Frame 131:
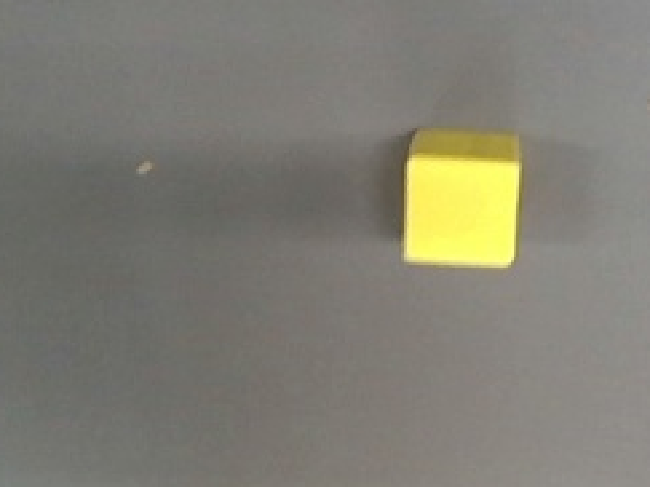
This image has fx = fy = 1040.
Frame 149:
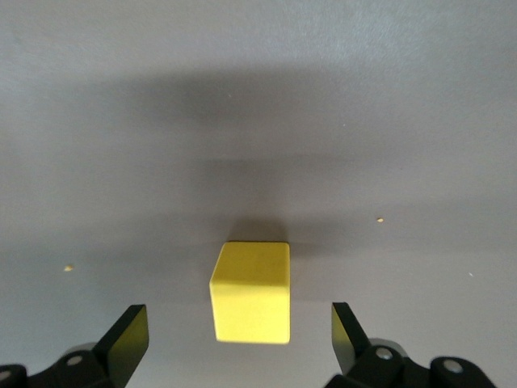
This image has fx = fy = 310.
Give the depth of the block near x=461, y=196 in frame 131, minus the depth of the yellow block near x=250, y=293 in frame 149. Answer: 263mm
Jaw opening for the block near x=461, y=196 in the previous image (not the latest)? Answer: roughly 51mm
